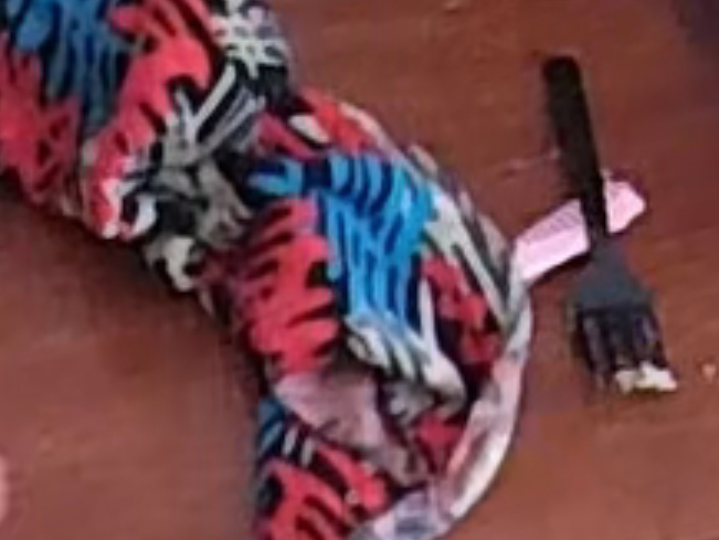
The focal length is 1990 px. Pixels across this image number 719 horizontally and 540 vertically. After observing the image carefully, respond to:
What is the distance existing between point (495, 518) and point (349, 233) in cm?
7.1

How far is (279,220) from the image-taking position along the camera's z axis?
44.6cm

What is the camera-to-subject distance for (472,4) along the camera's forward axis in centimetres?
52.6

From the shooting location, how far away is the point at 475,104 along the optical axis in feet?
1.647

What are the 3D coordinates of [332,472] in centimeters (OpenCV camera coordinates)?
(-0.6, 4.2, 42.2)

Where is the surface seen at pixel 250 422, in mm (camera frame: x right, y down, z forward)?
(-24, 33, 440)

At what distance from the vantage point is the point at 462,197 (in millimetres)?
470

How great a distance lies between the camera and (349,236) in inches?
17.65

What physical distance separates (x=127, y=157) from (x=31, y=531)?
3.28 inches

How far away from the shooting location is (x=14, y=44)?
1.510 ft

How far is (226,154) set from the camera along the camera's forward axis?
450 mm

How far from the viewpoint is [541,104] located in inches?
19.86

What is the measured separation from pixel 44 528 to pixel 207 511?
0.114 feet

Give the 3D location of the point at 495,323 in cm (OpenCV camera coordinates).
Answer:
(3.0, 1.2, 44.5)

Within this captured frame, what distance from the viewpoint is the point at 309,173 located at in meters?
0.449
